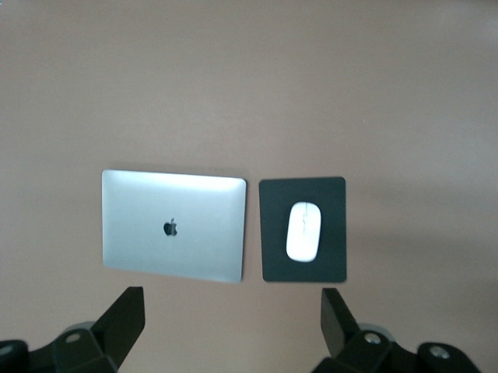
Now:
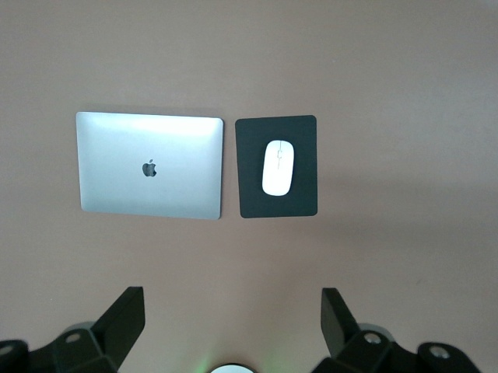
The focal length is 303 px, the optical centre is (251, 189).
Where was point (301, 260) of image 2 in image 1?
hidden
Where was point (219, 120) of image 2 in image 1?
[242, 180]
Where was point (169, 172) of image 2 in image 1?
[190, 232]
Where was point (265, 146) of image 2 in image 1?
[290, 208]
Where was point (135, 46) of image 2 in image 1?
[161, 107]
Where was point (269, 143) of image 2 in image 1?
[294, 205]
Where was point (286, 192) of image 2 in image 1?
[312, 257]
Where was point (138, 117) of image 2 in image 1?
[162, 176]
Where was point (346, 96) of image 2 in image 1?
[378, 157]
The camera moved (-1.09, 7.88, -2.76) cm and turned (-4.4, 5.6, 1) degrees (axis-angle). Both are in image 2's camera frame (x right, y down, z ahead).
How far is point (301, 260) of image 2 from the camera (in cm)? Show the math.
In image 1: hidden, so can't triangulate
Estimated depth ≈ 66.4 cm
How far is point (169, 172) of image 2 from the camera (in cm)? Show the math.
In image 1: (190, 232)
Lens distortion: small
With the camera's turn undone = (190, 232) rotated by (4.4, -5.6, -1) degrees = (160, 211)
Disparity in y = 211 - 172 = 39 px
Pixels from centre = 211 - 189 = 22 px
Depth = (focal length * move down - pixels from centre * move ahead) / disparity = (303 * 7.88 - 22 * (-2.76)) / 39 = (2387.64 - (-60.72)) / 39 = 2448.36 / 39 = 62.8 cm
